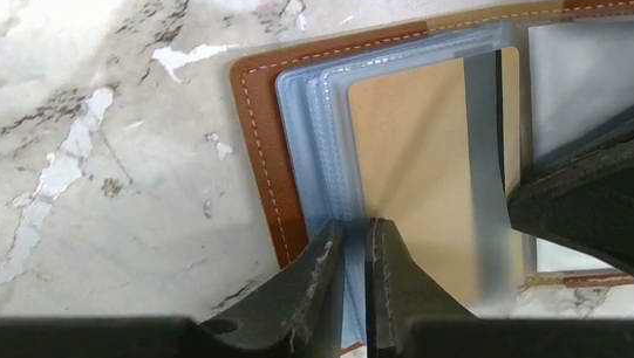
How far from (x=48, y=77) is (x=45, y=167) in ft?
0.077

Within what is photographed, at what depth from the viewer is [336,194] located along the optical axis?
0.147 meters

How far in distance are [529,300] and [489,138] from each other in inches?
3.14

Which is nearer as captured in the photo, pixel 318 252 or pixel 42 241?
pixel 318 252

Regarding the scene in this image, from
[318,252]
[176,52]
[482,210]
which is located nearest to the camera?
[318,252]

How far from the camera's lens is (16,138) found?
136 millimetres

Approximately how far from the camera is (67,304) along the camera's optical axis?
154 millimetres

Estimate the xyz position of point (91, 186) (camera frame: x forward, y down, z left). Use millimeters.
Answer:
(144, 2, 59)

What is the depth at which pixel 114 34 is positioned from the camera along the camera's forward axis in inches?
5.18

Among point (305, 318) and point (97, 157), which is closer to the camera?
point (305, 318)

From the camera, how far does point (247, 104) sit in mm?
142

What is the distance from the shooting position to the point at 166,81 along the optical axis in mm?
138

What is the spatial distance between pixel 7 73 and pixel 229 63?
51 millimetres

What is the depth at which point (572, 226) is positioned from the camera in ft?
0.474

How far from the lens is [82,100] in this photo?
136 mm

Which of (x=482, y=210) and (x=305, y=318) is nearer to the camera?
(x=305, y=318)

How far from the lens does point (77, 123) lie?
0.138 m

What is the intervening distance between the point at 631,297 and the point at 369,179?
0.474ft

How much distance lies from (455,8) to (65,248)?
5.09 inches

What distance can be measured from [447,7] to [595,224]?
77mm

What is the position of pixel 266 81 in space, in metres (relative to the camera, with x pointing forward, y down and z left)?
(0.139, -0.026, 0.013)

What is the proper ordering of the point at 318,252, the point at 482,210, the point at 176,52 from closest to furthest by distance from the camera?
the point at 318,252, the point at 176,52, the point at 482,210

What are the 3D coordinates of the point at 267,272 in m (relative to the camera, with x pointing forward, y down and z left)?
(0.164, 0.029, 0.015)
